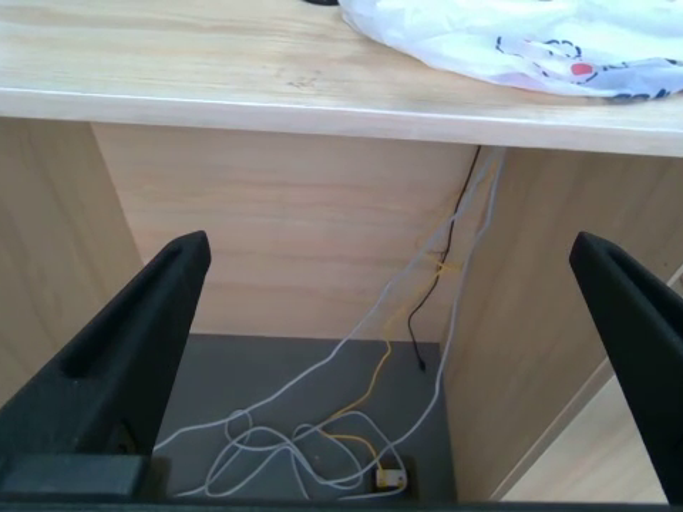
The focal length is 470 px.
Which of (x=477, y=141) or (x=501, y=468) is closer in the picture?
(x=477, y=141)

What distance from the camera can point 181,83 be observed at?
0.966 ft

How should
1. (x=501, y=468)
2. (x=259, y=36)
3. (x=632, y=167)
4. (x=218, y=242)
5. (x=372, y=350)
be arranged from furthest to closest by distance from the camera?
(x=372, y=350) > (x=218, y=242) > (x=501, y=468) > (x=632, y=167) > (x=259, y=36)

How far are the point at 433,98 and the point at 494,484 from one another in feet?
2.42

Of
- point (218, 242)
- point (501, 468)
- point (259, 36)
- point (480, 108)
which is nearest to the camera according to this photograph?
point (480, 108)

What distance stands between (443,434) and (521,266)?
553 millimetres

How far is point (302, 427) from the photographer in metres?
1.09

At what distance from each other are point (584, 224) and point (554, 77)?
299 millimetres

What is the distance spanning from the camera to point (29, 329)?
0.69 m

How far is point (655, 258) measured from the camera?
42.5 cm

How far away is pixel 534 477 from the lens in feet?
2.28

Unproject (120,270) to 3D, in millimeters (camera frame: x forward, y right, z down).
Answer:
(955, -445, 32)

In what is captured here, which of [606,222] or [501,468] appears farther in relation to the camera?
[501,468]

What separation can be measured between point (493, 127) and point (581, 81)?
72 mm

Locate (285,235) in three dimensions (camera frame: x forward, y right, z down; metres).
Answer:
(0.990, -0.119, -0.040)

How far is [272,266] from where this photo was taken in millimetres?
1054

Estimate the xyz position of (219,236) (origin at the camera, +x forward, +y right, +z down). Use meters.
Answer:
(0.998, -0.257, -0.037)

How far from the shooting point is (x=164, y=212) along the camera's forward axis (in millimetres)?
954

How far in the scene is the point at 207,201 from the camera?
93.2cm

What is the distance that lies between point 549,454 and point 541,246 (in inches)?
11.35

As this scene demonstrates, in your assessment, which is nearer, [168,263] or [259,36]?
[168,263]

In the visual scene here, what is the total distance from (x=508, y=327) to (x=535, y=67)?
1.792ft

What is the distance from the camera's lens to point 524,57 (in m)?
0.29
